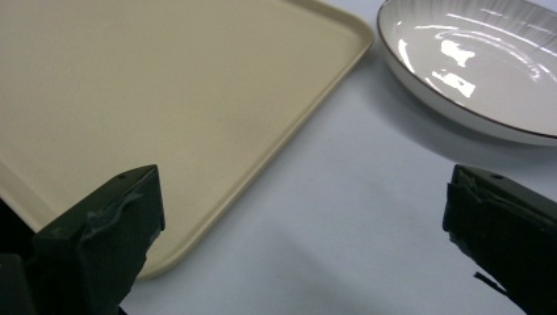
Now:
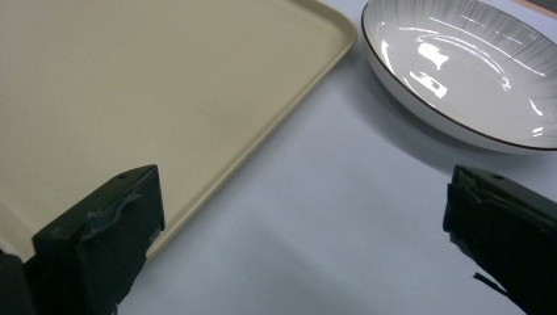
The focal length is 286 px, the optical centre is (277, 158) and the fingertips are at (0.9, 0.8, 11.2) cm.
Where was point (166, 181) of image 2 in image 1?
[193, 184]
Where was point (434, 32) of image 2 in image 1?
[454, 28]
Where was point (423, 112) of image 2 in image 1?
[448, 110]
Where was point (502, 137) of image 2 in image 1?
[535, 129]
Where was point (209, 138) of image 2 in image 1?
[230, 143]
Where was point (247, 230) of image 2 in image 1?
[270, 231]
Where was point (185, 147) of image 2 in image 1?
[208, 152]
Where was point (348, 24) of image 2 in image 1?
[364, 27]
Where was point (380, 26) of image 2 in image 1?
[396, 26]
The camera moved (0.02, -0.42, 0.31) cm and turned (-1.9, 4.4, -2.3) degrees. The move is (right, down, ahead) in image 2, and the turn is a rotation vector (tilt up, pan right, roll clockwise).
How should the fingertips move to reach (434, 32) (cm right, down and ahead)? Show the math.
In image 1: (454, 28)
Lens distortion: small
Without the rotation = (454, 28) rotated by (1.9, -4.4, 2.3) degrees = (432, 29)
Shift in y = 29 - 32 = -3 px, too small to triangulate
Depth by eye ≈ 26.6 cm
Right of the camera ≈ 14.7 cm
Down from the camera ≈ -11.9 cm
Offset = (right, down, depth) - fingertips = (14.7, -11.9, 26.6) - (0.9, 0.8, 11.2) = (13.8, -12.7, 15.4) cm
Between the fingers? no
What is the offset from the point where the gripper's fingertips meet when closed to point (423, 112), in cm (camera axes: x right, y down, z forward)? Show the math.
In image 1: (448, 110)
Lens distortion: small
Without the rotation = (448, 110) rotated by (1.9, -4.4, 2.3) degrees = (422, 109)
Shift in y = 109 - 112 = -3 px, too small to triangulate
Depth by eye ≈ 18.0 cm
Right of the camera = (x - centre x) × depth / focal length = (423 - 277) × 18.0 / 286 = 9.2 cm
Down from the camera = (y - centre y) × depth / focal length = (112 - 158) × 18.0 / 286 = -2.9 cm
Offset = (right, down, depth) - fingertips = (9.2, -2.9, 18.0) - (0.9, 0.8, 11.2) = (8.3, -3.7, 6.8) cm
Between the fingers? no
